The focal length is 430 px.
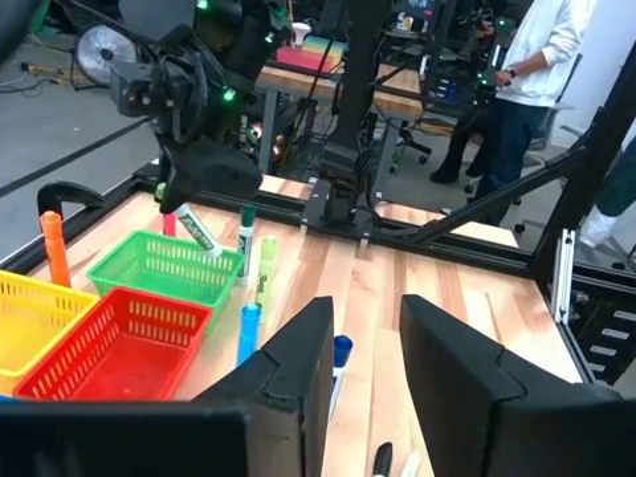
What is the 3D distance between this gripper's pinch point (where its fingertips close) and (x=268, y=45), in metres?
0.334

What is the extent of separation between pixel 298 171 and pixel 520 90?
1.257 metres

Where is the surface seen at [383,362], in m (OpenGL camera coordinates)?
(0.079, -0.150, -0.515)

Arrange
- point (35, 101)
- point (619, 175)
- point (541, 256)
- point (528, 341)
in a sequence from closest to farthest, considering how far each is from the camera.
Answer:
point (528, 341), point (541, 256), point (619, 175), point (35, 101)

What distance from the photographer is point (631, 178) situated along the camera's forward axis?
6.643 ft

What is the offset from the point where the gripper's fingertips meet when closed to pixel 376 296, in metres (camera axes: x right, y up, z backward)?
(0.073, -0.064, -0.518)

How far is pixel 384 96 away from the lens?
6.456 feet

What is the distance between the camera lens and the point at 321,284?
2.072 ft

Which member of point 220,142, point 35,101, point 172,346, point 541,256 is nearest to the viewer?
point 220,142

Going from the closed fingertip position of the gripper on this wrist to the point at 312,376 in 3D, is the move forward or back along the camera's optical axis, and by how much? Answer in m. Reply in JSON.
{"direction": "back", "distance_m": 0.043}

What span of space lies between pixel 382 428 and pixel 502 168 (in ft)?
6.749

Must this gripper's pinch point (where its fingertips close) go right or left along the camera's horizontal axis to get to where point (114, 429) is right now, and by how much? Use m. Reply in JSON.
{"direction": "left", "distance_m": 0.031}

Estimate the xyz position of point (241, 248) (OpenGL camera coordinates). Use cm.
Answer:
(-10.0, -1.3, -57.0)

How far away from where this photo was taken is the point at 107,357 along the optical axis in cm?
45.4

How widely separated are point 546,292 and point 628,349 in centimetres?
20.9

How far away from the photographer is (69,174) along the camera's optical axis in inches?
99.56

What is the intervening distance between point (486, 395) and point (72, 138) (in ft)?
11.267

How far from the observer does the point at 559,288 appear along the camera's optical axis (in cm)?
66.0

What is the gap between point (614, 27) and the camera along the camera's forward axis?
131.53 inches

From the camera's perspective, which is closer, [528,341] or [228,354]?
[228,354]

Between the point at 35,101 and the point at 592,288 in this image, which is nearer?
the point at 592,288

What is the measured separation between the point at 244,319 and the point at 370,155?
1.280 ft

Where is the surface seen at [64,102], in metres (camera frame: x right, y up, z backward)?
(-2.038, 1.091, -3.492)

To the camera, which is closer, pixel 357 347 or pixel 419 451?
pixel 419 451

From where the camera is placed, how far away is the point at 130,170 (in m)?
2.710

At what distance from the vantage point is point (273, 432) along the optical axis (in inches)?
1.69
